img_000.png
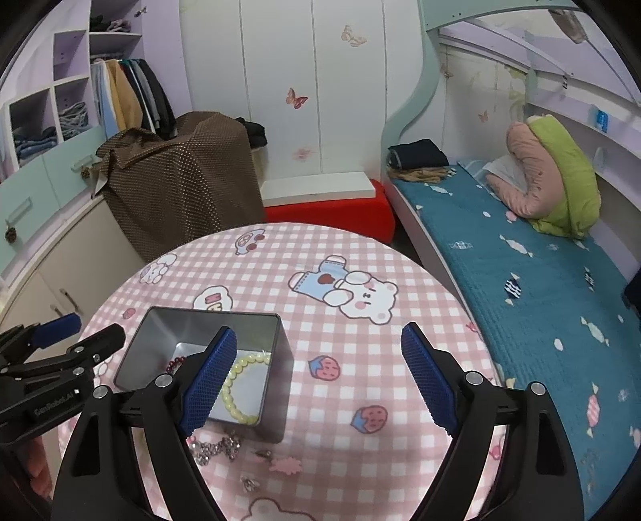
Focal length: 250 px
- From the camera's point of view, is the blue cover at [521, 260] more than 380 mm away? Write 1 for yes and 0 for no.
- 1
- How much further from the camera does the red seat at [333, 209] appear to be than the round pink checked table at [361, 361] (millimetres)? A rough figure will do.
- 1038 mm
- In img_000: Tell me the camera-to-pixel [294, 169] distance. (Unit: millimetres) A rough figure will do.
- 1471 mm
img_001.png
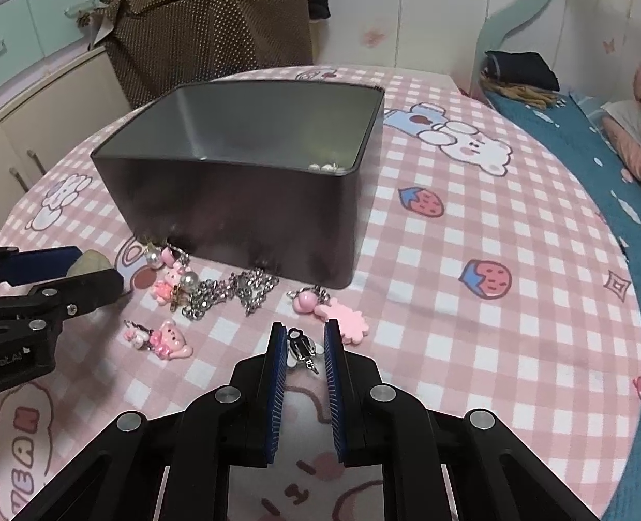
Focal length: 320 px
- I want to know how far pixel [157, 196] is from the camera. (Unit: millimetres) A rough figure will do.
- 143 mm
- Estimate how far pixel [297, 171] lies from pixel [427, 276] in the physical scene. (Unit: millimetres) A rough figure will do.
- 91 mm
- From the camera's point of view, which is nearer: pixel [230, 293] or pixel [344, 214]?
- Pixel [344, 214]
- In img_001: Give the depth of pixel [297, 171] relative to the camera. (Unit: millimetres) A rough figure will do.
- 110 mm
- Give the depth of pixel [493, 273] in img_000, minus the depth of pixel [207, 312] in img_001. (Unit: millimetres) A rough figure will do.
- 517 mm
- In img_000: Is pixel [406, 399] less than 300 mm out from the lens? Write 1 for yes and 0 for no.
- 1
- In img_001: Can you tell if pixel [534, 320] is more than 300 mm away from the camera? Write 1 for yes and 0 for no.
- 0
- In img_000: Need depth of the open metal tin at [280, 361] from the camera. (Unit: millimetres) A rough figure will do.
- 185 mm
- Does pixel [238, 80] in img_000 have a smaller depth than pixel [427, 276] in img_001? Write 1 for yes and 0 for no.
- 0
